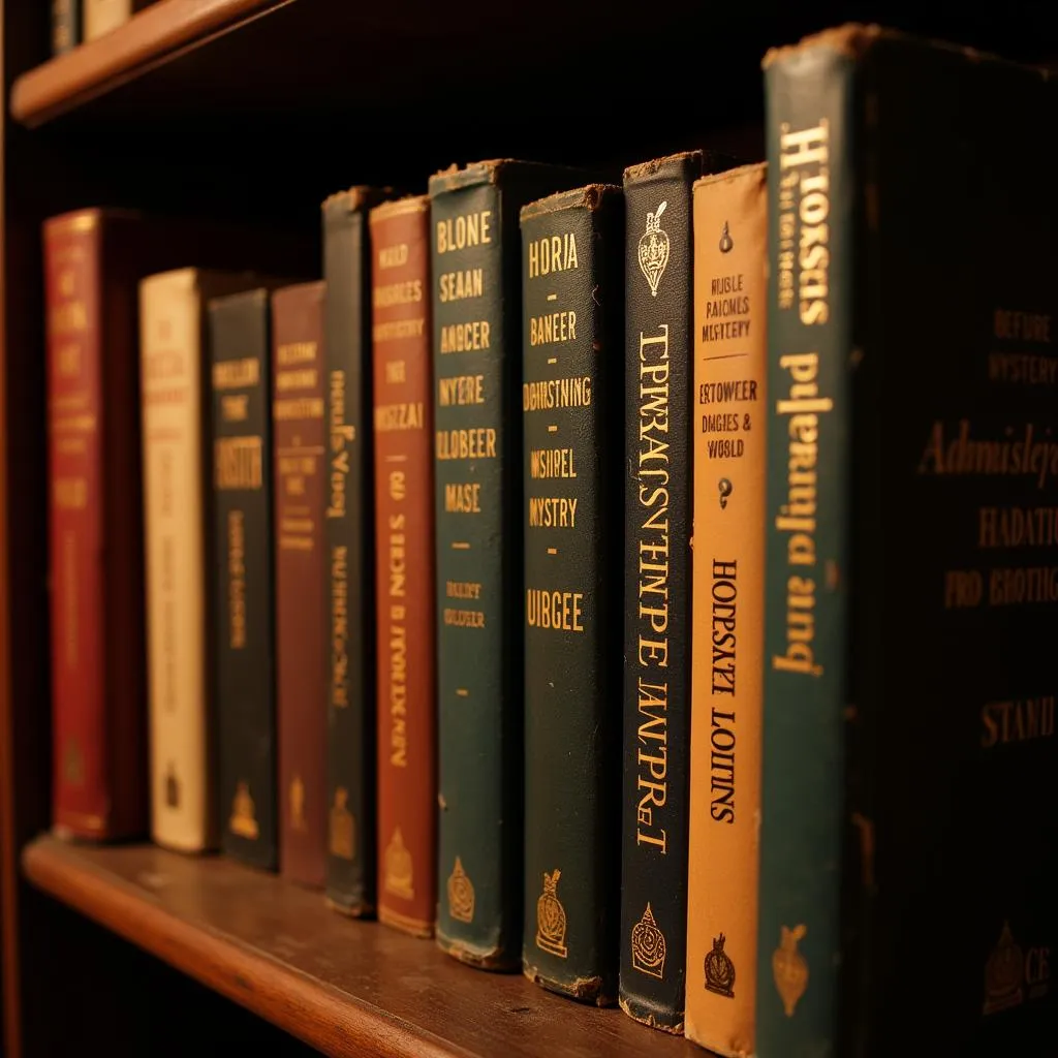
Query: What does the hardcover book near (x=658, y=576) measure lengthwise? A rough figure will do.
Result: About 21 cm.
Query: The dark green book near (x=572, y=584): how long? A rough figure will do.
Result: About 20 cm.
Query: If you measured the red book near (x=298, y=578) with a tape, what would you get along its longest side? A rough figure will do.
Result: About 18 cm.
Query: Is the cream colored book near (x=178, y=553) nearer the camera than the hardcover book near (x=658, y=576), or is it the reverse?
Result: The hardcover book.
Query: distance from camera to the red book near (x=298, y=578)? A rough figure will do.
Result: About 57 cm.
